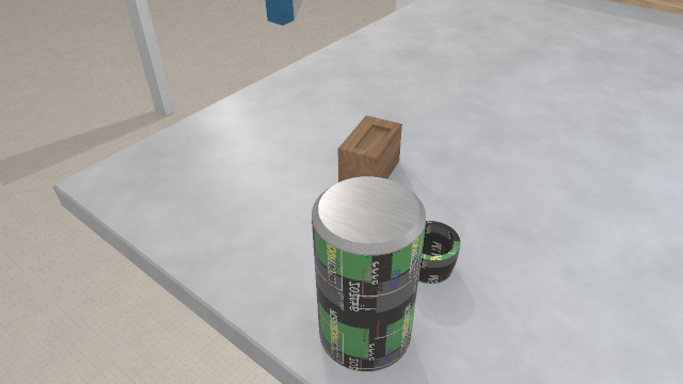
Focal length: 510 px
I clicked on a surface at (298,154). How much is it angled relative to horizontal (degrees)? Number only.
0

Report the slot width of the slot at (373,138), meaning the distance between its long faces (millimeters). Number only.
20

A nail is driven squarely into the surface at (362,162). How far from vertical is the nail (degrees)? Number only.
90

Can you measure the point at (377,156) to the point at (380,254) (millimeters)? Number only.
202

